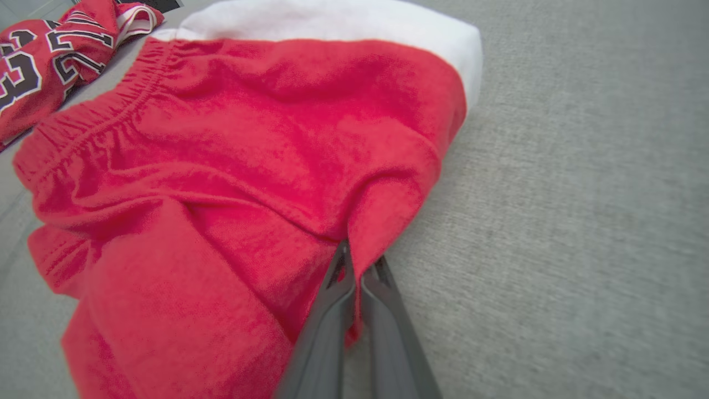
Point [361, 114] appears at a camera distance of 11.0 centimeters.
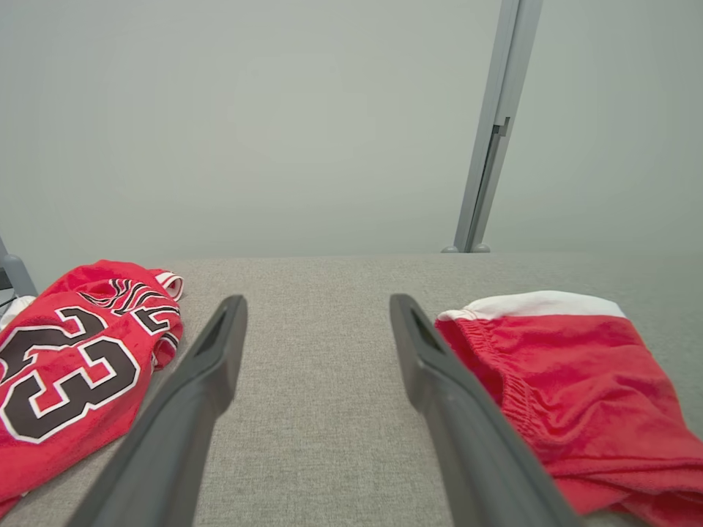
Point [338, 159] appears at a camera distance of 69.1 centimeters.
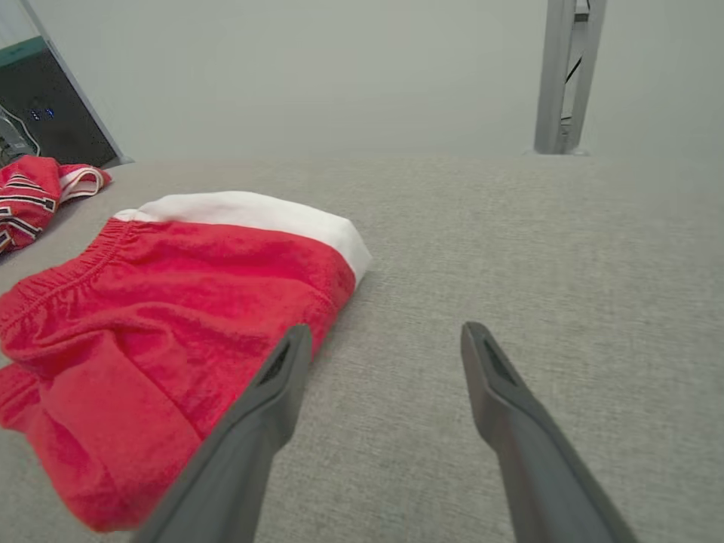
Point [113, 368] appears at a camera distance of 14.9 centimeters.
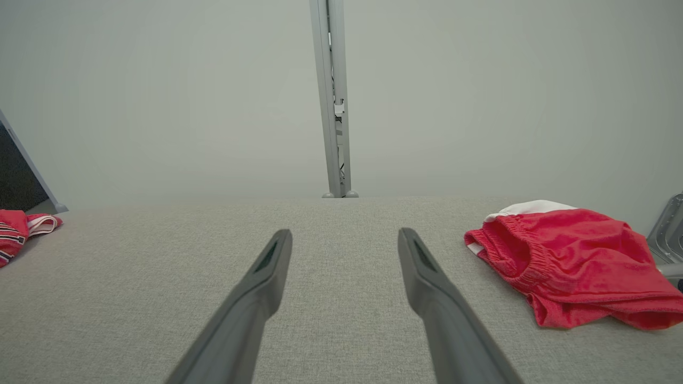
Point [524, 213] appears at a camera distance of 31.1 centimeters.
